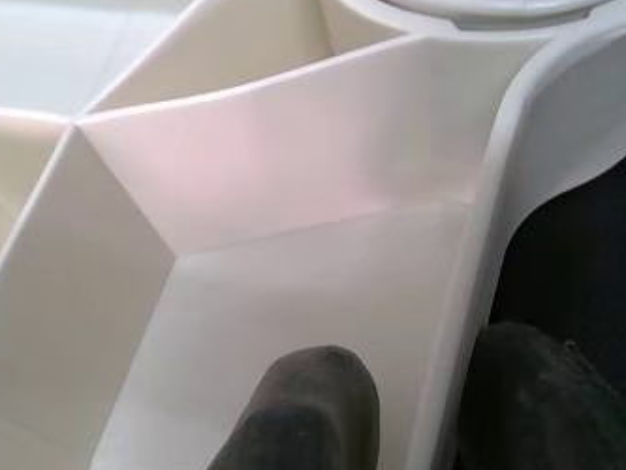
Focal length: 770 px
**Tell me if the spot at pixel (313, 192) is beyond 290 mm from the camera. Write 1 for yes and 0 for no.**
0

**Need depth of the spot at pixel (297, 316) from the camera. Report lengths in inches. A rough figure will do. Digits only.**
6

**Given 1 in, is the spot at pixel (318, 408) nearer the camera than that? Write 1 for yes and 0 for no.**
0

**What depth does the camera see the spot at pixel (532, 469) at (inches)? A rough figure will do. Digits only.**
3

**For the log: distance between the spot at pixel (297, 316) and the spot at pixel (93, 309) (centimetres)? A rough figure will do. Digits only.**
4

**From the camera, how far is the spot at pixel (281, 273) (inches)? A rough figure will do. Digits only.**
6

